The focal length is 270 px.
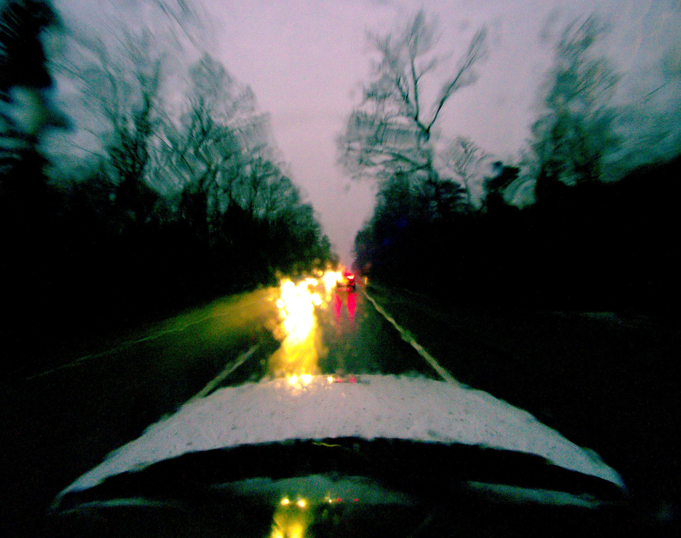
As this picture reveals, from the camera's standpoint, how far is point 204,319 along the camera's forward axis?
10231 mm

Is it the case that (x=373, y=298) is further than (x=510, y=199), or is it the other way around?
(x=510, y=199)

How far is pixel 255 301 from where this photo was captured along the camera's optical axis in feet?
53.2

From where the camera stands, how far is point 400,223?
30520 millimetres

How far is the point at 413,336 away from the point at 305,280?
17.7m

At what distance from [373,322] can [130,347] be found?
6.16 m

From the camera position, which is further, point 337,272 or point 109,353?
point 337,272

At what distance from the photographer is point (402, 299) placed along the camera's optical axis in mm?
15627

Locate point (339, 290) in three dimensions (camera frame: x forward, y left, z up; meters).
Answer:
(21.64, 0.05, -1.66)

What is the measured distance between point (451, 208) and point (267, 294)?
54.4 ft

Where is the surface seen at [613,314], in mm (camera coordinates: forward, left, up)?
(8959, -8938, -1466)

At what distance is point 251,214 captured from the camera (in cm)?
3960

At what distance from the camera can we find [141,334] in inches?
312

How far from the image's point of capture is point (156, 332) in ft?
25.2

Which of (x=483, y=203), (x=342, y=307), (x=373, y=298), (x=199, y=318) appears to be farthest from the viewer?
(x=342, y=307)

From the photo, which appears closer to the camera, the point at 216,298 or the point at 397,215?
the point at 216,298

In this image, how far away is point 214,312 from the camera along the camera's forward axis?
1234 cm

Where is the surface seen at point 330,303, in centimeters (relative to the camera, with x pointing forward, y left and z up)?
(2160, 75, -267)

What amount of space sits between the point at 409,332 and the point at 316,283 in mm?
17284

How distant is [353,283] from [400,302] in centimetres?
820

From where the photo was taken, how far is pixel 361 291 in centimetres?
2162

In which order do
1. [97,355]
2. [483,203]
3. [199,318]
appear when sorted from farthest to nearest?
[483,203] > [199,318] > [97,355]

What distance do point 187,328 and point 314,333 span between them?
475 cm
